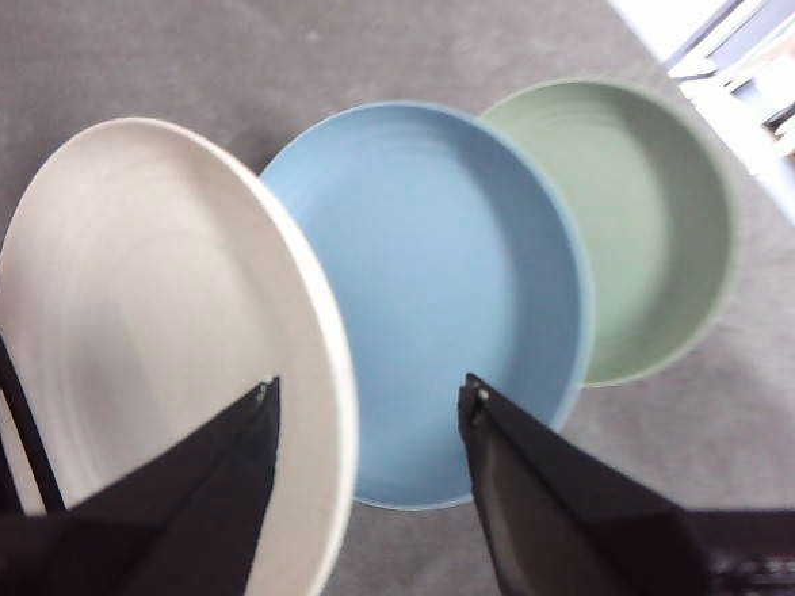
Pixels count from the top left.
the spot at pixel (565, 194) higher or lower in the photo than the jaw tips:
higher
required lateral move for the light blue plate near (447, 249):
right
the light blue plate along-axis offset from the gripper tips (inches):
7.2
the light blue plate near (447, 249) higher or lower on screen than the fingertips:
higher
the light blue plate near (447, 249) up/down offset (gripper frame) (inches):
down by 1.1
